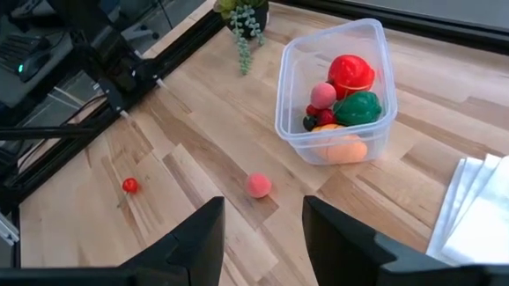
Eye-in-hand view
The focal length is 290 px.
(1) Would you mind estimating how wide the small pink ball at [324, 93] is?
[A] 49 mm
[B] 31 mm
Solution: B
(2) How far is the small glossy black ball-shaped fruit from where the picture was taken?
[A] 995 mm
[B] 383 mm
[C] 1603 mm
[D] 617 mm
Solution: B
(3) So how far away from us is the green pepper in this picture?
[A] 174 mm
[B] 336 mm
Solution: B
